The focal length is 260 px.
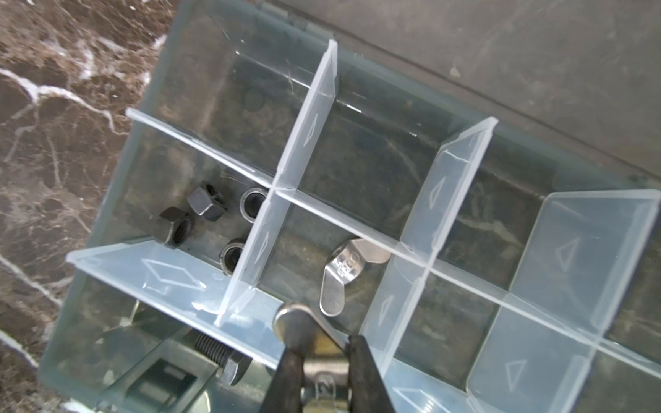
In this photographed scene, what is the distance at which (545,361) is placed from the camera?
0.398ft

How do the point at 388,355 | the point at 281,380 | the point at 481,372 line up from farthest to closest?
the point at 481,372 > the point at 388,355 > the point at 281,380

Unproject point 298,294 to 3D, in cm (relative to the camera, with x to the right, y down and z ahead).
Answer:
(-2.1, 5.3, 16.7)

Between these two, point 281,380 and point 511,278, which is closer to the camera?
point 281,380

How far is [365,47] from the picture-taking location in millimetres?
164

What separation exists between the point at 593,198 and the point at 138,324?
0.896 feet

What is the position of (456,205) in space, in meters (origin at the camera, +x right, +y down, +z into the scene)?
(0.051, 0.000, 0.107)

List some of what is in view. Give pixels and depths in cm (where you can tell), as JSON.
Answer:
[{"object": "wing nut", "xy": [297, 321], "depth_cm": 8.3}, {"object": "organizer box", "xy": [106, 232]}]

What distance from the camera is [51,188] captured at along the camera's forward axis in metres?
0.17

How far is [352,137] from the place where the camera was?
0.535 ft

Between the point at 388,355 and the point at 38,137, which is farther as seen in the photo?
the point at 38,137

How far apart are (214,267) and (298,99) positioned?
0.374 feet

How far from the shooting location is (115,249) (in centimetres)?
12.9

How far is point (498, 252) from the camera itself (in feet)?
0.54

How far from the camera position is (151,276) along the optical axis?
124 mm

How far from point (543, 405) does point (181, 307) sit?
16.4cm

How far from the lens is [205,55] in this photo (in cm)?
16.8

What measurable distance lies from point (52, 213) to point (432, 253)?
0.796 feet
